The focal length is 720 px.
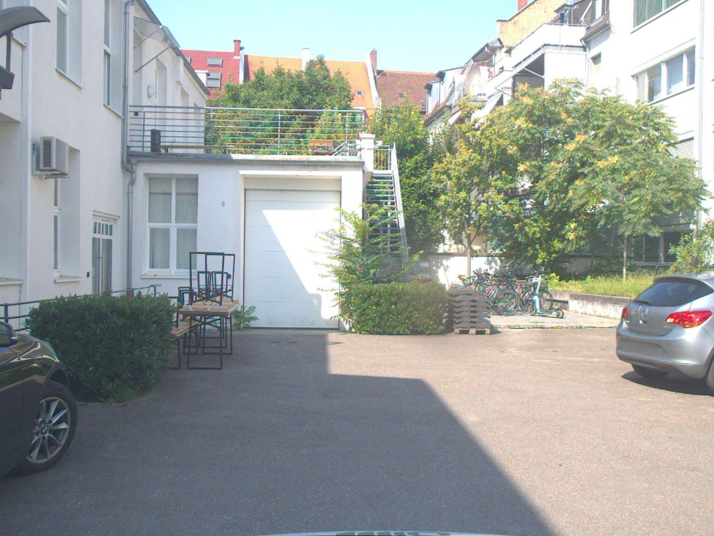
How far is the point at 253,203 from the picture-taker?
59.9 ft

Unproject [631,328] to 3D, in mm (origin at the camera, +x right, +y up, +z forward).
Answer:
(3706, -777, 9750)

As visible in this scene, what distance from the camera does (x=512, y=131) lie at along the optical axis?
84.4ft

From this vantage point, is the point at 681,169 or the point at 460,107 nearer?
the point at 681,169

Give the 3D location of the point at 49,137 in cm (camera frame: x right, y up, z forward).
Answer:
(-515, 207, 1202)

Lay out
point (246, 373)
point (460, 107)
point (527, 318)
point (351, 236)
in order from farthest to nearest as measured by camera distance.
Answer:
1. point (460, 107)
2. point (527, 318)
3. point (351, 236)
4. point (246, 373)

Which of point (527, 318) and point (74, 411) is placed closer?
point (74, 411)

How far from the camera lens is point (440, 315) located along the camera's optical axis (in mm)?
15965

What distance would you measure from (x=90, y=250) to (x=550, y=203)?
15.2 metres

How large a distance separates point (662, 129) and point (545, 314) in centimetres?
798

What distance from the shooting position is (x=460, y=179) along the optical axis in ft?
77.9

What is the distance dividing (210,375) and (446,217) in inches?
806

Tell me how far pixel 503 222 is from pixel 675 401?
19938 millimetres

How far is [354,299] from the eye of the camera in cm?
1605

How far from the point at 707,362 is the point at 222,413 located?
5.69m

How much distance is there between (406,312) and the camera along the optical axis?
15.7 m

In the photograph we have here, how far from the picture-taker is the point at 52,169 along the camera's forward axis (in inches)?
465

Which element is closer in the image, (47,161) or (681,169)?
(47,161)

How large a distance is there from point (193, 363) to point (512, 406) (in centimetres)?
479

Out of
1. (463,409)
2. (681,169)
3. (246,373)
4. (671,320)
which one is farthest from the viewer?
(681,169)

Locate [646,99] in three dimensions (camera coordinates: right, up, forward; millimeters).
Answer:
(11429, 6316, 28391)

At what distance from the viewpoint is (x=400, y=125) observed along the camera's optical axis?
2943cm

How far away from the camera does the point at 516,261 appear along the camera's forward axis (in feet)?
96.1
